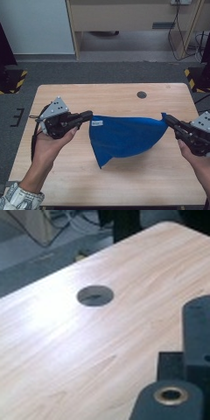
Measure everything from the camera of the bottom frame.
Measured from the camera, is the spot at (163, 400) farther than the spot at (118, 320)?
Answer:
No
How far from the camera would you say the spot at (99, 343) is?
Answer:
0.492 m
Which of these two is further from the camera: the spot at (57, 243), the spot at (201, 350)?
Answer:
The spot at (57, 243)
Between the spot at (2, 282) and the spot at (46, 356), what's closest to the camera?
Answer:
The spot at (46, 356)
Give the 3D distance separating the spot at (99, 343) and the spot at (2, 282).
Answer:
1.206 m
How distant is the spot at (46, 356) from the spot at (163, 400)?
Answer:
0.417 m
